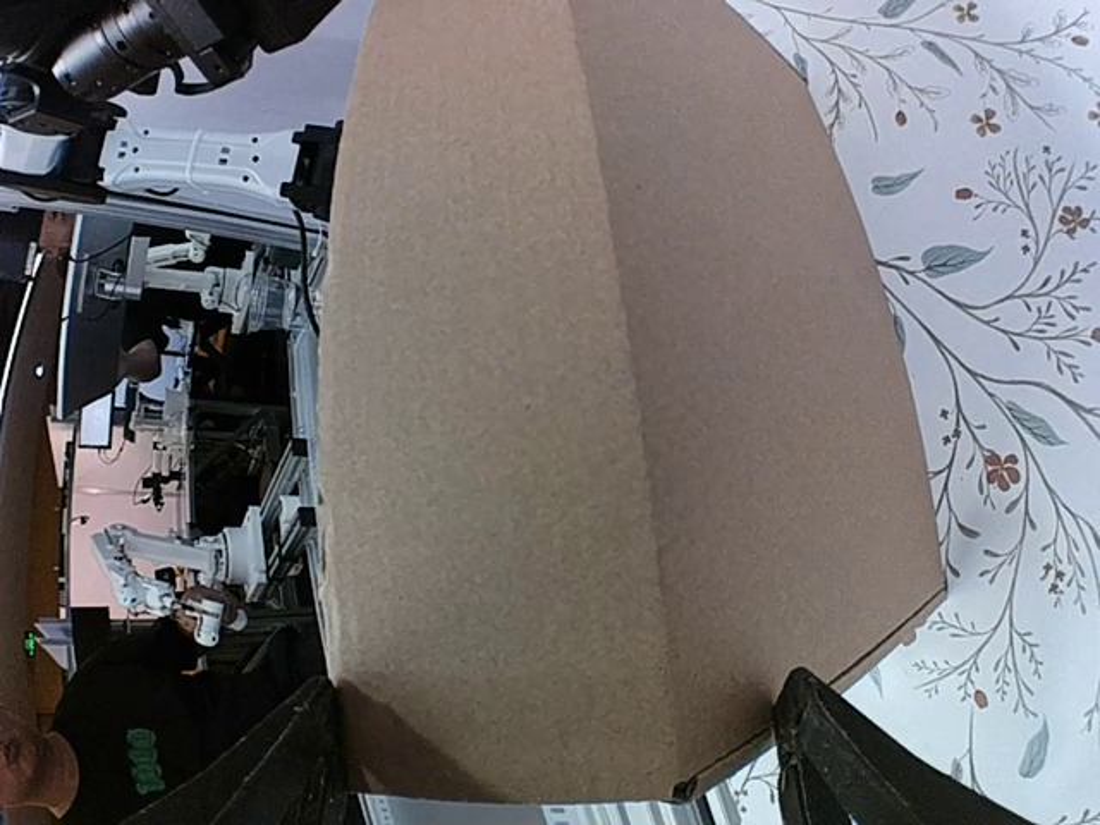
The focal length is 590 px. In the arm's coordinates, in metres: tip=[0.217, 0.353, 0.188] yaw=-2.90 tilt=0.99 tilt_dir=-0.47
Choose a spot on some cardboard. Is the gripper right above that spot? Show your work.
Cardboard: at (628, 485)
Spot straight below the gripper: (559, 711)
Error right in the picture: about 0.020 m
Error up in the picture: about 0.039 m
Picture right, in the arm's axes = (cos(yaw), sin(yaw)) = (cos(-2.90), sin(-2.90)) = (-0.971, -0.239)
Picture up, in the arm's axes = (-sin(yaw), cos(yaw)) = (0.239, -0.971)
Move = error right * picture right + error up * picture up = 0.020 * (-0.971, -0.239) + 0.039 * (0.239, -0.971) = (-0.010, -0.043) m
Target = tip + move = (0.217, 0.353) + (-0.010, -0.043) = (0.207, 0.310) m
Length of the move = sqrt((-0.010)^2 + (-0.043)^2) = 0.044 m
Lined up (within 0.02 m)? 0.044 >= 0.02, so no
